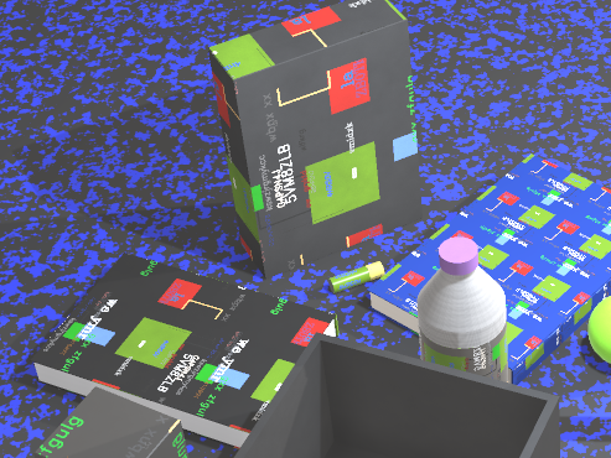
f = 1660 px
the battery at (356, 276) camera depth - 1.5 m
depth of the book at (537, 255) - 1.5 m
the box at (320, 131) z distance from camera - 1.4 m
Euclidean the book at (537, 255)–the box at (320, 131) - 0.2 m
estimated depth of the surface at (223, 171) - 1.7 m
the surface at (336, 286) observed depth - 1.5 m
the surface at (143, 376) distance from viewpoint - 1.4 m
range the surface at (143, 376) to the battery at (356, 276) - 0.2 m
